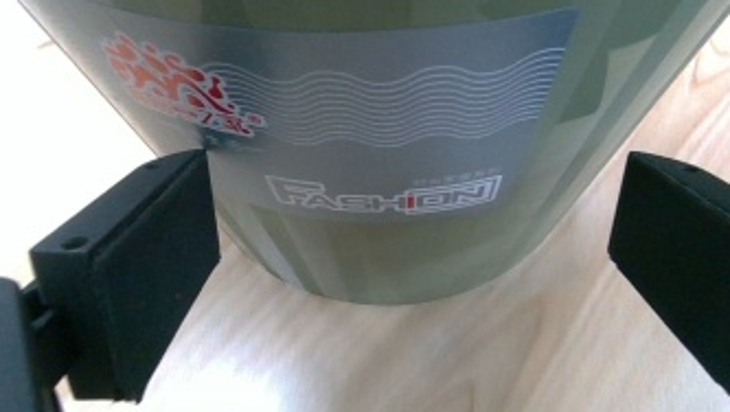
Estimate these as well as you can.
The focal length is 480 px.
Query: Depth to the spot at (360,23), please. Answer in millimeters.
Result: Approximately 68 millimetres.
Query: In three-dimensional space, how far apart are the spot at (408,362) and the spot at (360,23), in millimeters?
Result: Approximately 124 millimetres.
Query: The spot at (163,71) is how far from the spot at (318,75), in millimeters?
Result: Approximately 31 millimetres.
Query: When you look at this picture and think about how far things are from the camera, which would you say is nearer, the spot at (408,362) or the spot at (163,71)?
Result: The spot at (163,71).
Query: The spot at (533,196): how much farther than the spot at (318,75), in millimeters?
Result: Approximately 45 millimetres.
Query: For this image, is the spot at (404,277) less than 80 millimetres away from the camera? True or false?
Result: False.
